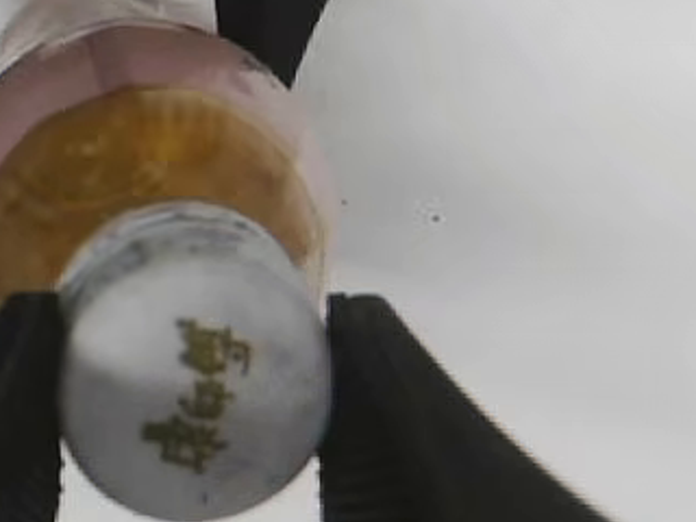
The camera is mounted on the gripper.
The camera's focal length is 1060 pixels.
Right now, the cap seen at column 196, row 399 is 0.6 in from the gripper tips.
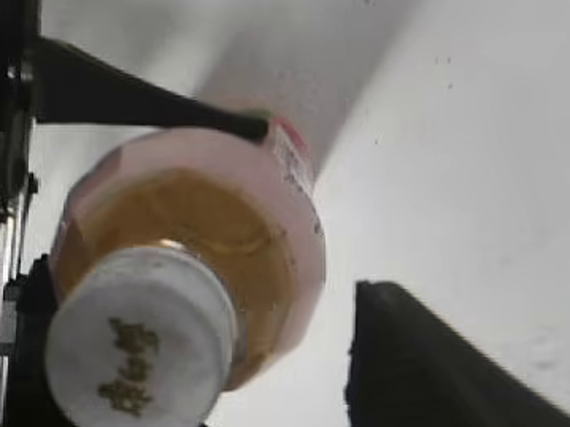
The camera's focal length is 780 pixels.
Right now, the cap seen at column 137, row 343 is 0.2 in from the gripper tips.
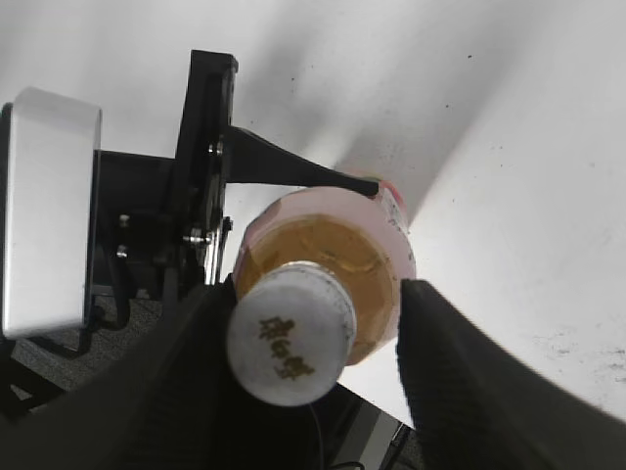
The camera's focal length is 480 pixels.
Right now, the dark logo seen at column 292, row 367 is 0.7 in from the gripper tips.
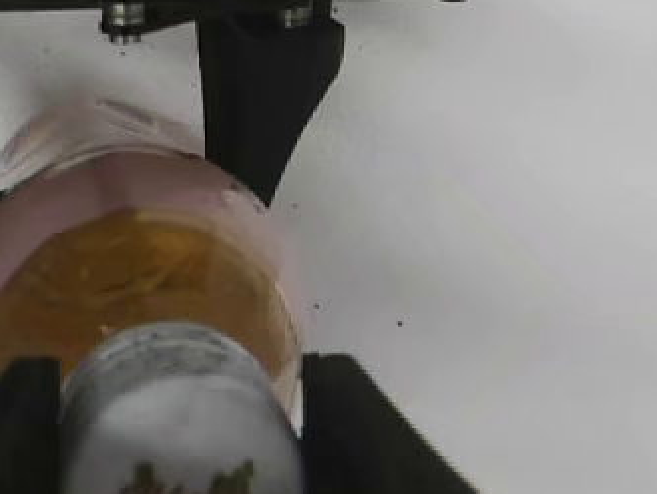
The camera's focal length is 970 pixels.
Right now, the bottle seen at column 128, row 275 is 1.2 in from the gripper tips.
